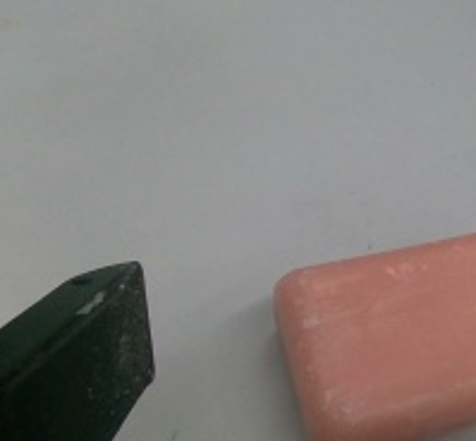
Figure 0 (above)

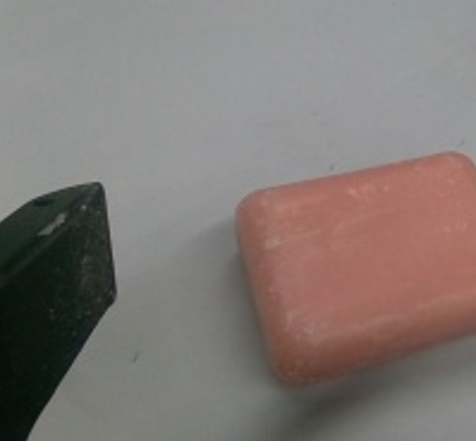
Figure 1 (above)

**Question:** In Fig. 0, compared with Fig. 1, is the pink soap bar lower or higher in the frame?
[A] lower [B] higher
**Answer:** A

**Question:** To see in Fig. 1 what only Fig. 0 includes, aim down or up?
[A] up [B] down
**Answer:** A

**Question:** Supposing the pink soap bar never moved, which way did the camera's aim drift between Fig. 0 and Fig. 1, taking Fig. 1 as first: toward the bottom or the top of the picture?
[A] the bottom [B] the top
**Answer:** B

